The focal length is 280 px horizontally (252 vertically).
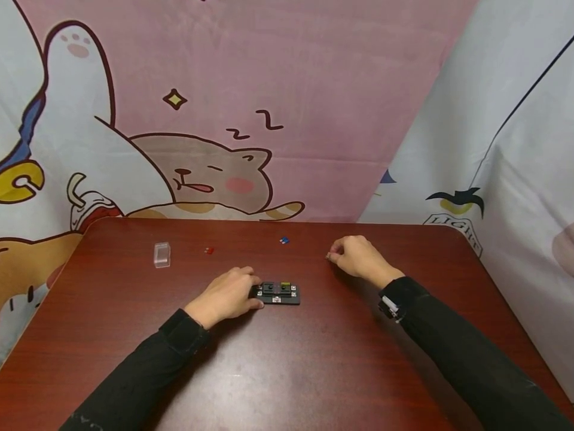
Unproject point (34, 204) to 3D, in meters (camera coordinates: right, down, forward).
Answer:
(-0.502, -0.024, 0.501)

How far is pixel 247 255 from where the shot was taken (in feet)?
2.21

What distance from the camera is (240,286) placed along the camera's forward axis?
0.50 meters

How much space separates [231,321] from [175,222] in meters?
0.35

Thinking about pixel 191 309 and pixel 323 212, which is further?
pixel 323 212

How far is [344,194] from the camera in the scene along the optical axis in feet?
2.24

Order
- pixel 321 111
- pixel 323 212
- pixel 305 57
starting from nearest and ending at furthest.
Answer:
pixel 305 57 → pixel 321 111 → pixel 323 212

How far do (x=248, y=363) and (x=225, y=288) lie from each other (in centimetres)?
16.2

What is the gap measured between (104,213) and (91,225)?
0.05 m

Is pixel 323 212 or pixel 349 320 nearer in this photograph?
pixel 349 320

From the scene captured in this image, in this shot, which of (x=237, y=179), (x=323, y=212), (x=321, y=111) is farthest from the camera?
(x=323, y=212)

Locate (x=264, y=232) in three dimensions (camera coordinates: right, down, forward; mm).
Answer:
(-61, 50, 743)

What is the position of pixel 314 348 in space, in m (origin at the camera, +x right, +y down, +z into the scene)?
(0.051, 0.282, 0.539)

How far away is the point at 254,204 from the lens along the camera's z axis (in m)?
0.70

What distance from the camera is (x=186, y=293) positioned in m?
0.58

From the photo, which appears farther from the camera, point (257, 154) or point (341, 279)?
point (341, 279)

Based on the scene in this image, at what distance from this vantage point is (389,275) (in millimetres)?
531

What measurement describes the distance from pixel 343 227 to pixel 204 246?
1.277ft

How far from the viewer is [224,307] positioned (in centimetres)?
46.1

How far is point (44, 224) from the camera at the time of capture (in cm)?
53.2

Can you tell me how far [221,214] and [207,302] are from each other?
0.32 meters

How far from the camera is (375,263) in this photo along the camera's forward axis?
1.818 feet

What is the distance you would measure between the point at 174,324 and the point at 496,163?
70.4 centimetres
